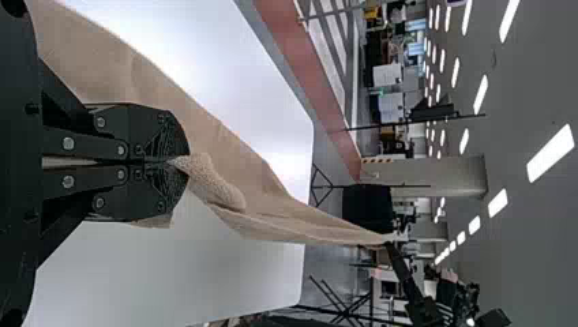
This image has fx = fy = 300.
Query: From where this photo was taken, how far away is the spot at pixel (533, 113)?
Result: 4.09 metres
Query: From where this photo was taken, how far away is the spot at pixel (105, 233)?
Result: 0.33 metres
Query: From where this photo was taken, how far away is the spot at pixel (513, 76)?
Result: 4.61 metres
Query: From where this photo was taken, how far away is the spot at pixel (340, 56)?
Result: 5.61 metres
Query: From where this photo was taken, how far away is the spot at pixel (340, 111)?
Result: 5.36 metres
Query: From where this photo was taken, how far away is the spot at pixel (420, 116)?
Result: 5.10 metres
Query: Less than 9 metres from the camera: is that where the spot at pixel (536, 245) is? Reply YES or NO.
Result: YES
